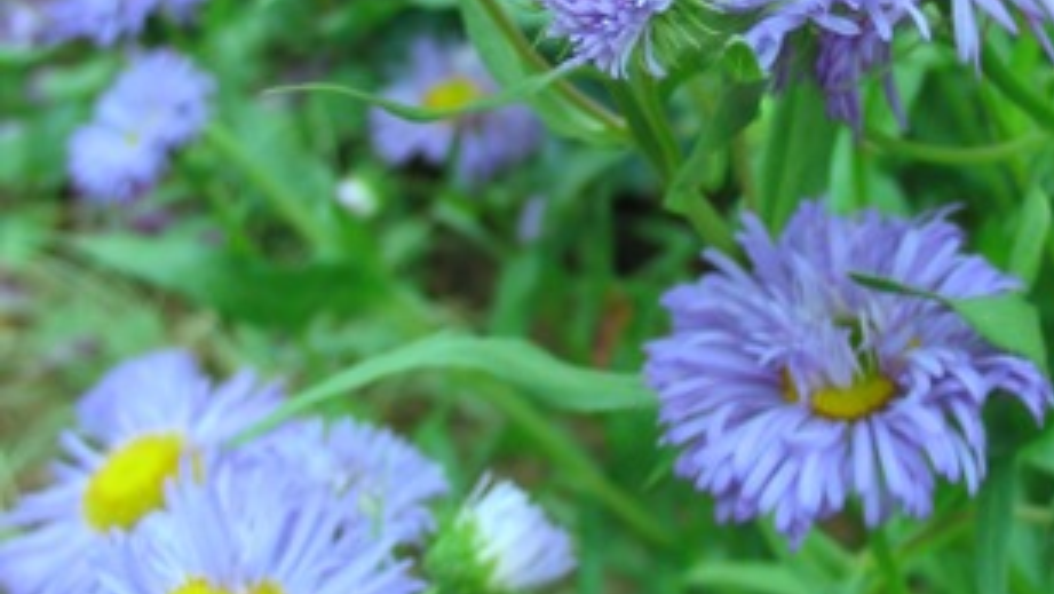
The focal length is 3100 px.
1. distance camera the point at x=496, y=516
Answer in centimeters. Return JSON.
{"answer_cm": 34.7}
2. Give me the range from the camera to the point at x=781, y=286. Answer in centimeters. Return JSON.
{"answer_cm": 29.4}
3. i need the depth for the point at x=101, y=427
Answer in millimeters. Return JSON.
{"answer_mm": 389}
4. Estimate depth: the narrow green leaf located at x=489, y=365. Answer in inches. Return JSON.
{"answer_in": 12.1}
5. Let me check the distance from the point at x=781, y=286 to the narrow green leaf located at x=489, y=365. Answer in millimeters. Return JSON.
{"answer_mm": 32}
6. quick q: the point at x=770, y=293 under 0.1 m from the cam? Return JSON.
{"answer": false}
